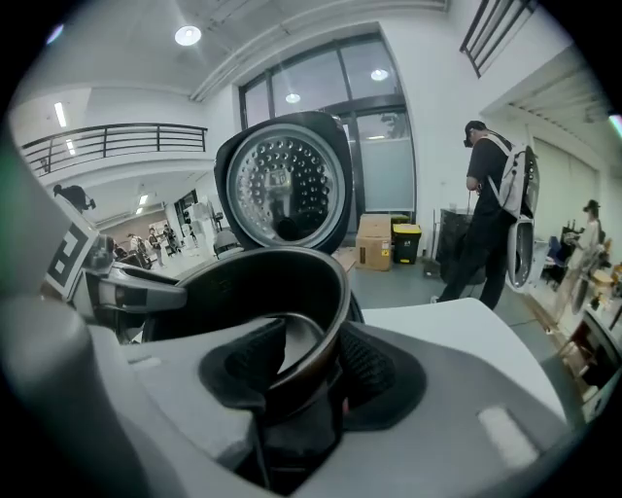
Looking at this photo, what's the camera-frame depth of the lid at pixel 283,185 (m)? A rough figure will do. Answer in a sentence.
Measured from the camera, the lid at pixel 283,185 is 0.24 m away.
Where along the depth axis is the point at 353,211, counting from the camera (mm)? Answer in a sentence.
The camera sees the point at 353,211 at a depth of 2626 mm.
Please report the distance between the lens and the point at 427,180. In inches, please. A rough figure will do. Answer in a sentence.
Relative to the camera, the point at 427,180 sits at a depth of 68 in.
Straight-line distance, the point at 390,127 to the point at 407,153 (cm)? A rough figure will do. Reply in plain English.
Straight-line distance, the point at 390,127 to the point at 407,153: 51 cm.
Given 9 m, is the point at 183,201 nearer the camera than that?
yes
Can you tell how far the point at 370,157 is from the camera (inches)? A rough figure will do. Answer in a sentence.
The point at 370,157 sits 85 in from the camera.
